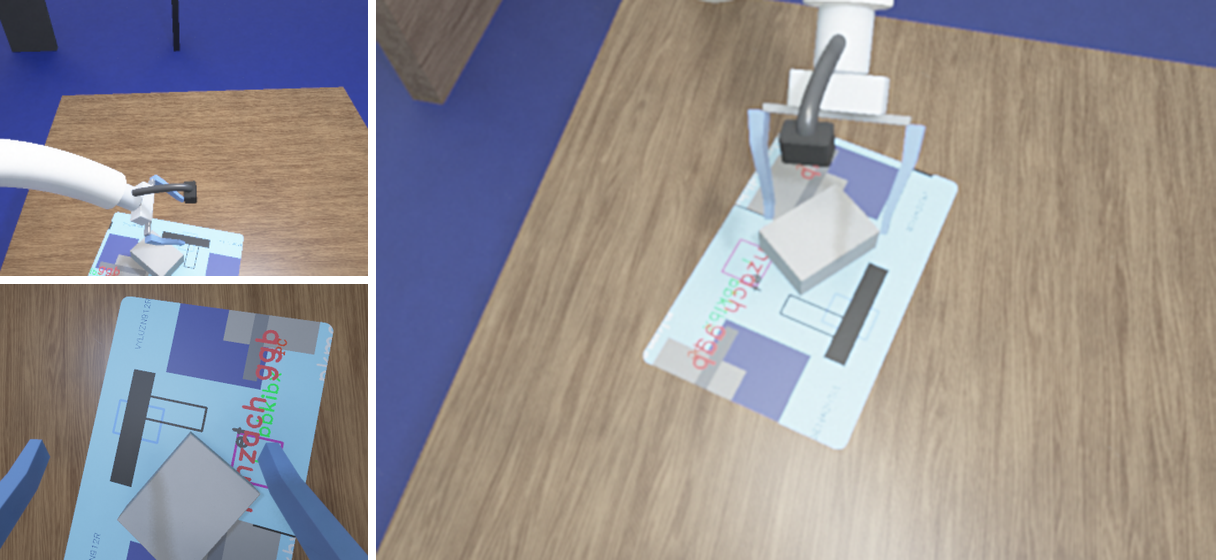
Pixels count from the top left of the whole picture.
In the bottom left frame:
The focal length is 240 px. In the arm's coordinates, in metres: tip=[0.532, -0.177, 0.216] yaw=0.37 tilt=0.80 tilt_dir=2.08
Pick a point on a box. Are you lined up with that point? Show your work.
Box: pixel (187, 506)
Spot straight below the gripper: (173, 429)
Offset right in the picture ~ 0.013 m
Offset up in the picture ~ -0.060 m
Picture right, in the arm's axes = (cos(yaw), sin(yaw)) = (cos(0.37), sin(0.37)) = (0.932, 0.362)
Picture up, in the arm's axes = (-sin(yaw), cos(yaw)) = (-0.362, 0.932)
Move = offset right * picture right + offset up * picture up = 0.013 * (0.932, 0.362) + (-0.060) * (-0.362, 0.932) = (0.034, -0.051) m
Goal = tip + move = (0.532, -0.177) + (0.034, -0.051) = (0.566, -0.228) m
Length of the move = sqrt(0.034**2 + (-0.051)**2) = 0.061 m
Lined up (within 0.02 m)? 0.061 >= 0.02, so no
